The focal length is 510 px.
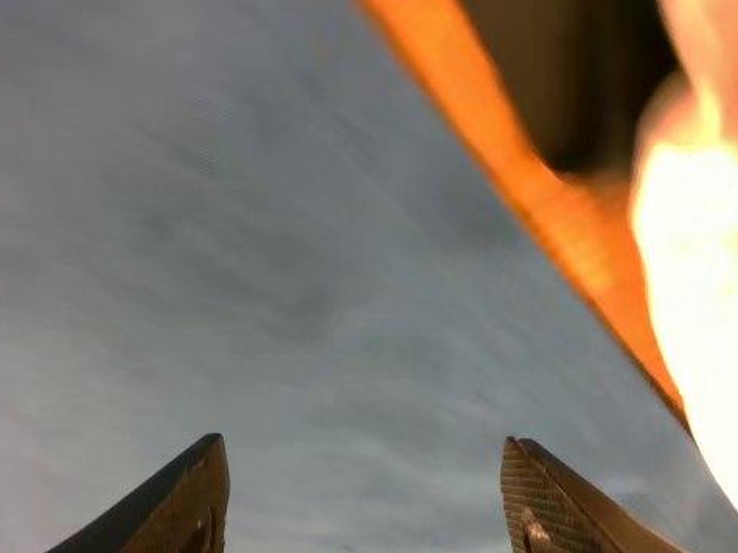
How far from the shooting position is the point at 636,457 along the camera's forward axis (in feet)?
0.521

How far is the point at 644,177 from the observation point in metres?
0.112

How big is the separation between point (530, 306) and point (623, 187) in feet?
0.131

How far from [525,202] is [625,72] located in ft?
0.114

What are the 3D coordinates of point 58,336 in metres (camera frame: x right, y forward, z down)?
(-0.112, 0.182, 0.022)

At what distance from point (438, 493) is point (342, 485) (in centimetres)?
3.7

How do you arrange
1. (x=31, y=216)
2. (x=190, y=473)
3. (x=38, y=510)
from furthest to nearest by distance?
1. (x=38, y=510)
2. (x=31, y=216)
3. (x=190, y=473)

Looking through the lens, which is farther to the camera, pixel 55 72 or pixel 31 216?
pixel 31 216

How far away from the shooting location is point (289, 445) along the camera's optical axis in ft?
0.614

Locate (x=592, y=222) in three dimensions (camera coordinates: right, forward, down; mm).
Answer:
(55, 122, -13)

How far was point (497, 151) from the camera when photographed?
0.387 feet

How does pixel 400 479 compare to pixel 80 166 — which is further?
pixel 400 479

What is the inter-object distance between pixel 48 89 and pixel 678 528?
239 mm

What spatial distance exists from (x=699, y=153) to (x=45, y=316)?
0.661 feet

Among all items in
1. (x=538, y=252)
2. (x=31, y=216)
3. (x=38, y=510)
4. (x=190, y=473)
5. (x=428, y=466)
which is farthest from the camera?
(x=38, y=510)

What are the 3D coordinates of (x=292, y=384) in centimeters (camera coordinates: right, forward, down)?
(-2.6, 17.1, 3.7)

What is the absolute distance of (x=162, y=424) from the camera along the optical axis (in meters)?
0.196

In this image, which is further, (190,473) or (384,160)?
(384,160)

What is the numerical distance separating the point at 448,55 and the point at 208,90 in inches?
2.34

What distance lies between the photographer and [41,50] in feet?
0.422

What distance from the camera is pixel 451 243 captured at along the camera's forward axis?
0.438 feet

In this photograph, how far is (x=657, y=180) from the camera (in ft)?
0.363

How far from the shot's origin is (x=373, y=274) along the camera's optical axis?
5.63 inches
